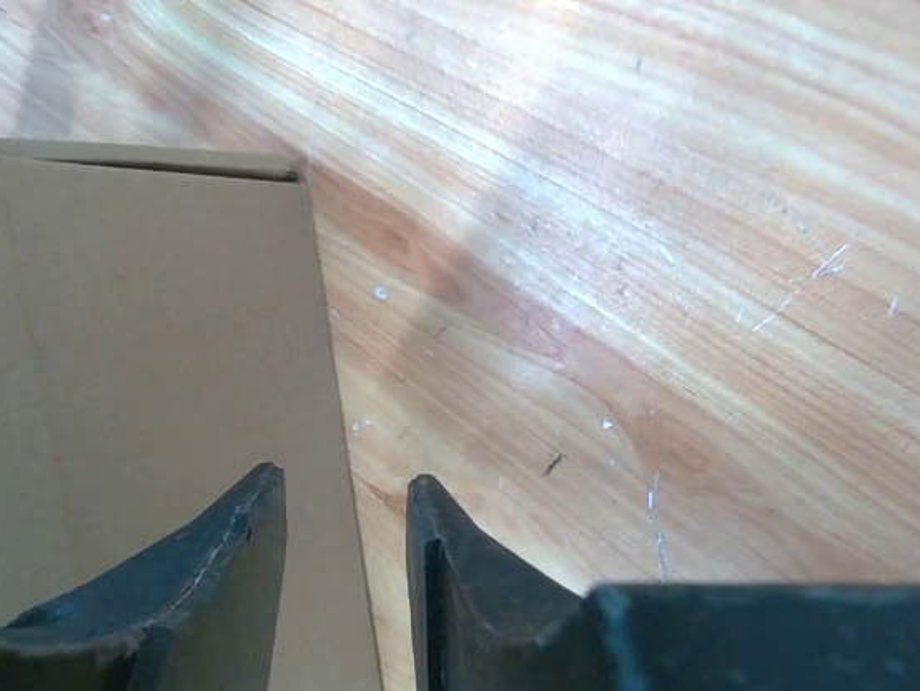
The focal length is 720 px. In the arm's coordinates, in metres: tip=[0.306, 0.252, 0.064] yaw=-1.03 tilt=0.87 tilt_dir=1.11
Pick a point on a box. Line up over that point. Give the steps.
Box: at (7, 350)
Where the gripper would land: (454, 435)
Offset right in the image ≈ -0.043 m
Offset up in the image ≈ 0.029 m
Image right, in the arm's axes = (cos(yaw), sin(yaw)) = (cos(-1.03), sin(-1.03)) = (0.515, -0.857)
Image up, in the arm's axes = (-sin(yaw), cos(yaw)) = (0.857, 0.515)
Move = offset right × image right + offset up × image up = -0.043 × (0.515, -0.857) + 0.029 × (0.857, 0.515) = (0.003, 0.052) m
New position = tip + move = (0.306, 0.252) + (0.003, 0.052) = (0.309, 0.304) m
Distance to move = √(0.003² + 0.052²) = 0.052 m
Lined up already (within 0.02 m)? 0.052 ≥ 0.02, so no
